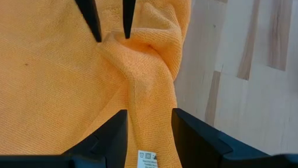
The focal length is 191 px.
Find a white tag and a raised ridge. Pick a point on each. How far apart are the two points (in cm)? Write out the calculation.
White tag: at (146, 162), depth ≈ 19.4 cm
Raised ridge: at (117, 46), depth ≈ 18.3 cm
Gap across the image ≈ 11.9 cm
Depth gap = 19.4 - 18.3 = 1.1 cm
Distance = sqrt(gap across the image^2 + depth gap^2) = sqrt(11.9^2 + 1.1^2) = 12.0 cm
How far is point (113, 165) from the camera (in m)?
0.065
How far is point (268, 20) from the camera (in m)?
0.252
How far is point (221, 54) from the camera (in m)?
0.238
